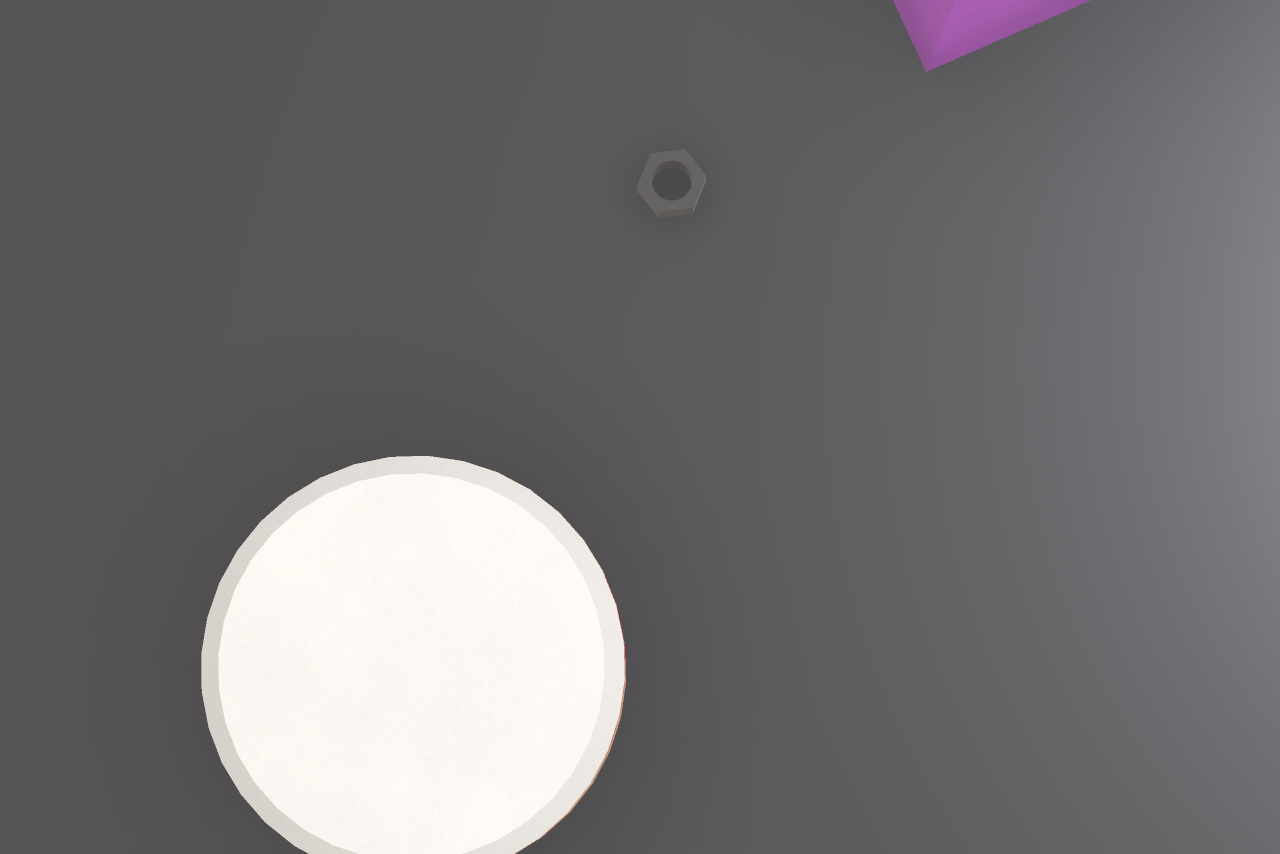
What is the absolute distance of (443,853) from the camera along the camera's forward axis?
0.574m

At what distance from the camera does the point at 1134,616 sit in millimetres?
615

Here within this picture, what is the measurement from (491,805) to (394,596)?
0.046 metres

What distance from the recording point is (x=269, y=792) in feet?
1.889

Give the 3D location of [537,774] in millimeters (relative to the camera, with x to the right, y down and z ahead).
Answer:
(-20, 69, 576)

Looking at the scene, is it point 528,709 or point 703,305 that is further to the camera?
point 703,305

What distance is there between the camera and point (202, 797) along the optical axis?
61.0 centimetres

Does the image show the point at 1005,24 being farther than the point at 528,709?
Yes

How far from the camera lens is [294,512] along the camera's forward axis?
0.583m

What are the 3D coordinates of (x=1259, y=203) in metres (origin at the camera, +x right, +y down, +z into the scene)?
(0.133, -0.048, 0.625)

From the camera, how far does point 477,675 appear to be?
579mm

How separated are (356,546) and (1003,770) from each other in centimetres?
14.5

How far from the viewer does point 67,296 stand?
0.623 metres

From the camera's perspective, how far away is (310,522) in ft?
1.910

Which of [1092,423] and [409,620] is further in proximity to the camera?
[1092,423]

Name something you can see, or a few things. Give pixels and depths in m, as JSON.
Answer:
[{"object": "can", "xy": [413, 663], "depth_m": 0.579}]

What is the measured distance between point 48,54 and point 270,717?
0.157 meters

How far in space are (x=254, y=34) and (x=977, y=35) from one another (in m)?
0.156
